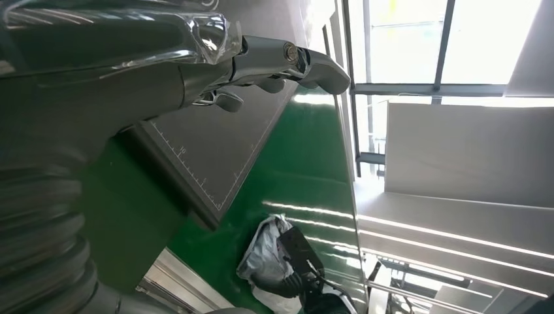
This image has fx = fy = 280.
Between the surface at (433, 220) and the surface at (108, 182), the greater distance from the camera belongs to the surface at (433, 220).
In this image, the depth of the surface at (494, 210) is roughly 3.96 m.
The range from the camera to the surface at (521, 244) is 3.82 m.
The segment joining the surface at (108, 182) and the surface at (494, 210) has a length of 4.97 m.
